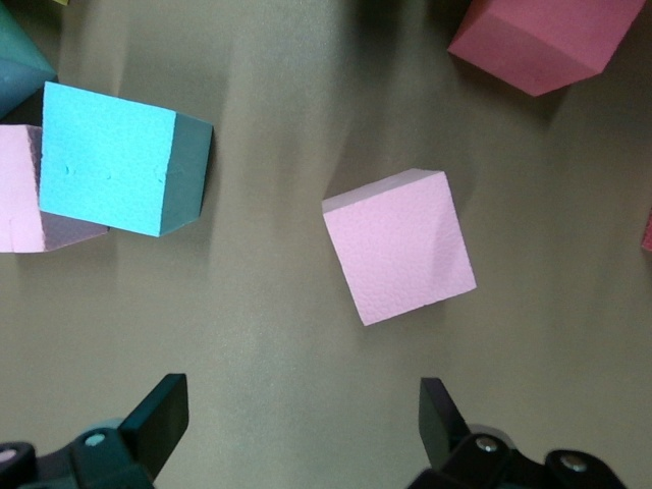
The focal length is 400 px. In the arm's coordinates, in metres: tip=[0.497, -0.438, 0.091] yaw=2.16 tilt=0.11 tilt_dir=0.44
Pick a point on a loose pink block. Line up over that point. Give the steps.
Loose pink block: at (399, 248)
Going straight down, the gripper lands at: (315, 314)
Offset right in the picture ≈ 0.045 m
Offset up in the picture ≈ 0.057 m
Picture right, in the arm's axes = (cos(yaw), sin(yaw)) = (cos(2.16), sin(2.16)) = (-0.556, 0.831)
Picture up, in the arm's axes = (-sin(yaw), cos(yaw)) = (-0.831, -0.556)
Move = offset right * picture right + offset up * picture up = 0.045 * (-0.556, 0.831) + 0.057 * (-0.831, -0.556) = (-0.072, 0.006) m
Target = tip + move = (0.497, -0.438) + (-0.072, 0.006) = (0.425, -0.432) m
Length of the move = sqrt((-0.072)^2 + 0.006^2) = 0.072 m
Lined up before moving (within 0.02 m)? 0.072 >= 0.02, so no
